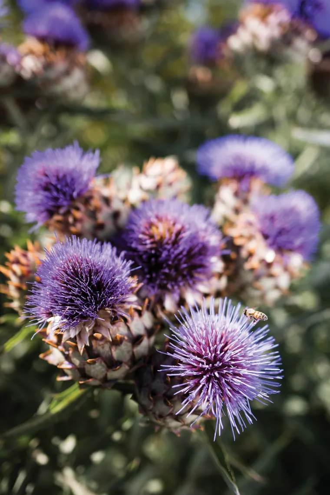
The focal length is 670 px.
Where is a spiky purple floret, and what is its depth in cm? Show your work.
Position in the image: (223, 363)
Edge pixels: (192, 308), (252, 421)
Size in the image = √((252 − 192)² + (421 − 308)²) = 128 px
True size ≈ 6.7 cm
Distance from the camera = focal length × true size ÷ size in the image = 670 × 6.7 ÷ 128 = 35.1 cm
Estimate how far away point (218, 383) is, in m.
0.348
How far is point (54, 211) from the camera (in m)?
0.414
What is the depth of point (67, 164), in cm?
41.2
